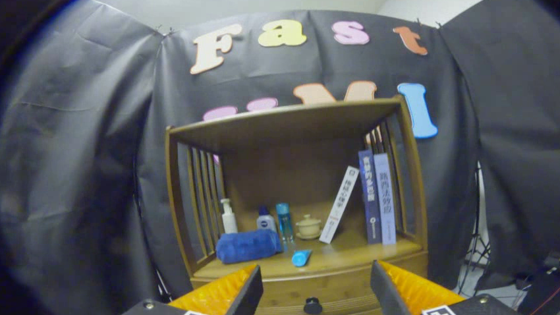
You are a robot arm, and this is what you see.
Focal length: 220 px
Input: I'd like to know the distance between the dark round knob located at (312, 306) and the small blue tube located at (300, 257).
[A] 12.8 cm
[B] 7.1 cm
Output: [A] 12.8 cm
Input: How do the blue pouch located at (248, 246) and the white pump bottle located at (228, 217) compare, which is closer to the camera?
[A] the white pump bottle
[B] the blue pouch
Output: [B] the blue pouch
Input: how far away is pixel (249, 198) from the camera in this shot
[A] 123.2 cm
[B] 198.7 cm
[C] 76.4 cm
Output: [C] 76.4 cm
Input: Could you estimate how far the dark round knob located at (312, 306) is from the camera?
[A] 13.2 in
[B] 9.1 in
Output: [A] 13.2 in
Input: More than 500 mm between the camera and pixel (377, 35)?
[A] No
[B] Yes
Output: [B] Yes
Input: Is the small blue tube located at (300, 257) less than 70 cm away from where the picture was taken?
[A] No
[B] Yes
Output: [B] Yes
